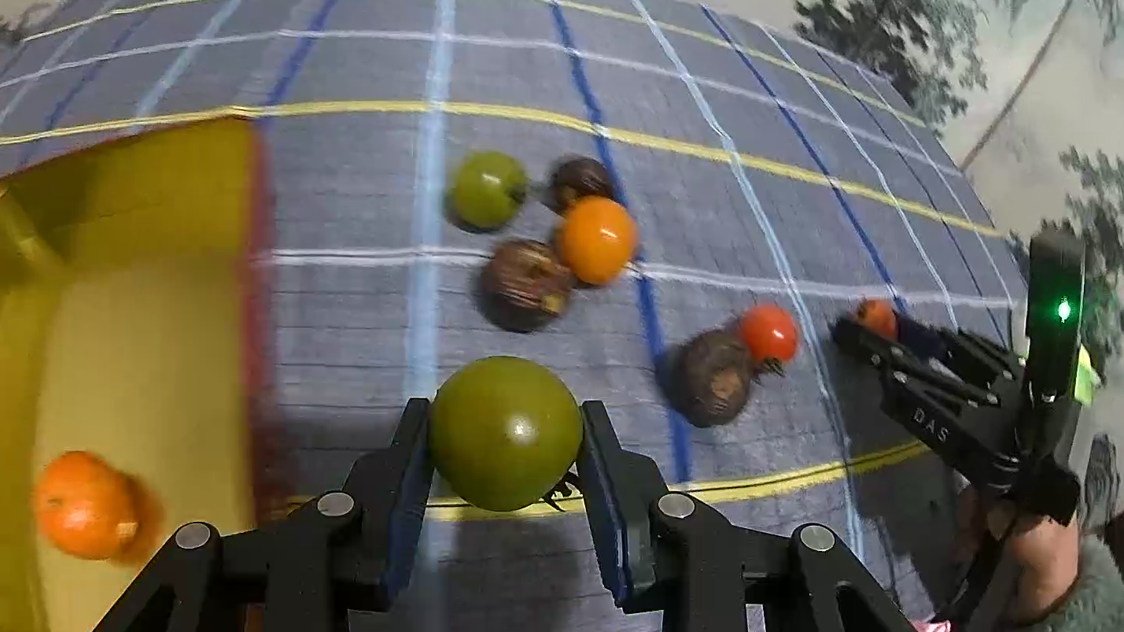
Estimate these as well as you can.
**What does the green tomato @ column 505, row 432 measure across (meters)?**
Best guess: 0.034 m.

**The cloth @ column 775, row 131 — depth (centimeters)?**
I'd say 34.6 cm.

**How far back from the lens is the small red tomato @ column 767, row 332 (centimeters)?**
The depth is 19.4 cm.

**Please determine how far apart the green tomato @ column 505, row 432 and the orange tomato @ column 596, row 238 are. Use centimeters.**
Looks like 12.3 cm.

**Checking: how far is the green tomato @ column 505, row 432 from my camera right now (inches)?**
Roughly 3.8 in.

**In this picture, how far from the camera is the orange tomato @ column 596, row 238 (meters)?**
Close to 0.203 m.

